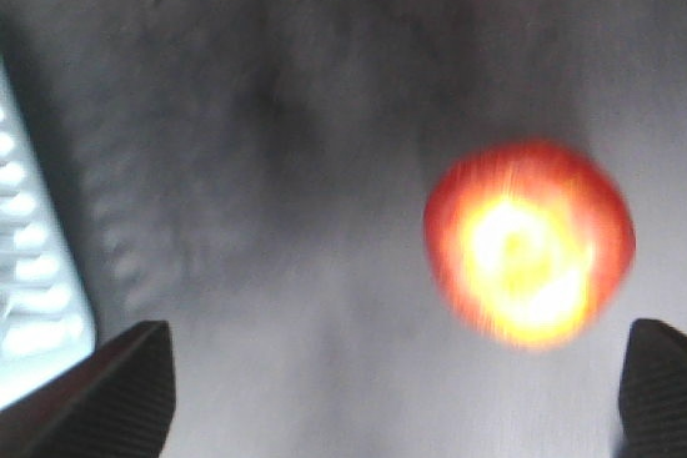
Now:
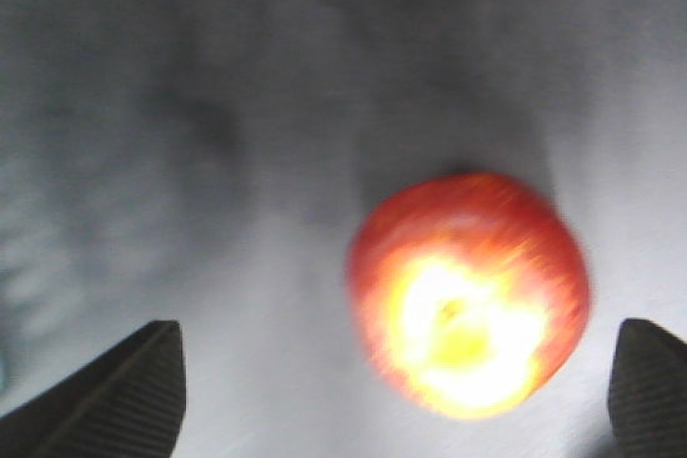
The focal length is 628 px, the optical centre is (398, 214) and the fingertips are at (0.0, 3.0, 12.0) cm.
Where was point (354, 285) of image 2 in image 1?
[432, 226]
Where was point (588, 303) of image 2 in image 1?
[632, 247]
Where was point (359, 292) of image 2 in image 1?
[435, 231]
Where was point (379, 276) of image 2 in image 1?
[454, 213]
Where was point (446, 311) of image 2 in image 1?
[512, 243]
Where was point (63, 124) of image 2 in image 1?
[166, 124]
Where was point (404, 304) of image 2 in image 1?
[476, 236]
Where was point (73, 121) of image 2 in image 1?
[175, 122]
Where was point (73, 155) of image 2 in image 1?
[175, 150]
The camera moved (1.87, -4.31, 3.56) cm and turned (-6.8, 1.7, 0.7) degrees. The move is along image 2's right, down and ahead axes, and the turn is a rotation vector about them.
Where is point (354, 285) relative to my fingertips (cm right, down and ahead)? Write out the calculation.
In image 1: (432, 226)
Lens distortion: small
With the camera's turn undone = (432, 226) rotated by (6.8, -1.7, -0.7) degrees = (413, 151)
Disparity in y = 151 - 285 = -134 px
Pixels from centre = 151 - 214 = -63 px
Depth = (focal length * move down - pixels from centre * move ahead) / disparity = (628 * (-4.31) - (-63) * 3.56) / (-134) = (-2706.68 - (-224.28)) / (-134) = -2482.4 / (-134) = 18.5 cm
Right of the camera = (x - centre x) * depth / focal length = (354 - 398) * 18.5 / 628 = -1.3 cm
Down from the camera = (y - centre y) * depth / focal length = (285 - 214) * 18.5 / 628 = 2.1 cm
Offset = (right, down, depth) - fingertips = (-1.3, 2.1, 18.5) - (0.0, 3.0, 12.0) = (-1.3, -0.9, 6.5) cm
Is that point where the fingertips would close? no
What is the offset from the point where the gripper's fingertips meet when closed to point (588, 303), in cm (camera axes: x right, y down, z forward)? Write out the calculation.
In image 1: (632, 247)
Lens distortion: small
With the camera's turn undone = (632, 247) rotated by (6.8, -1.7, -0.7) degrees = (611, 170)
Disparity in y = 170 - 303 = -133 px
Pixels from centre = 170 - 214 = -44 px
Depth = (focal length * move down - pixels from centre * move ahead) / disparity = (628 * (-4.31) - (-44) * 3.56) / (-133) = (-2706.68 - (-156.64)) / (-133) = -2550.04 / (-133) = 19.2 cm
Right of the camera = (x - centre x) * depth / focal length = (588 - 398) * 19.2 / 628 = 5.8 cm
Down from the camera = (y - centre y) * depth / focal length = (303 - 214) * 19.2 / 628 = 2.7 cm
Offset = (right, down, depth) - fingertips = (5.8, 2.7, 19.2) - (0.0, 3.0, 12.0) = (5.8, -0.3, 7.2) cm
Is that point where the fingertips would close? no
